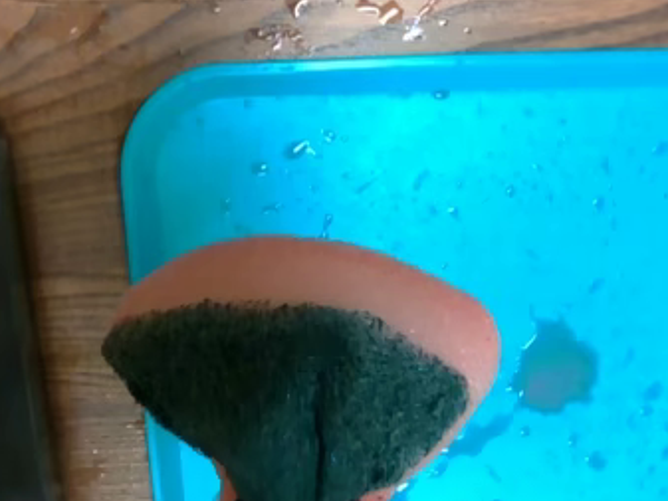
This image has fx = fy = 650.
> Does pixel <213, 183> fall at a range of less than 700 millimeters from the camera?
yes
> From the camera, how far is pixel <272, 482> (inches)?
Approximately 2.9 inches.
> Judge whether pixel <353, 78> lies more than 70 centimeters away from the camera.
no
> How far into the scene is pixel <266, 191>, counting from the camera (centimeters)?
That's 30.8 centimeters.
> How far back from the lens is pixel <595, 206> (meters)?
Somewhere near 0.332 meters.
